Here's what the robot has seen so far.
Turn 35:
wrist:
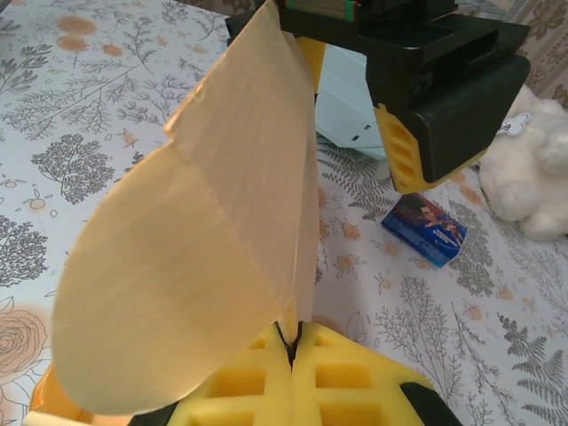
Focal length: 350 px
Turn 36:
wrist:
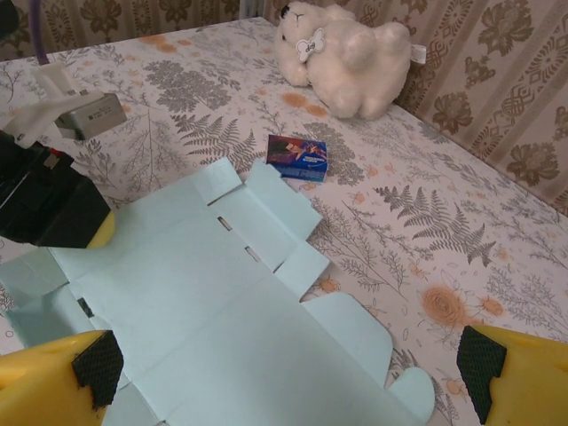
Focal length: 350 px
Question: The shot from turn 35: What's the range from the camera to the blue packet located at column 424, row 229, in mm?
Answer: 329

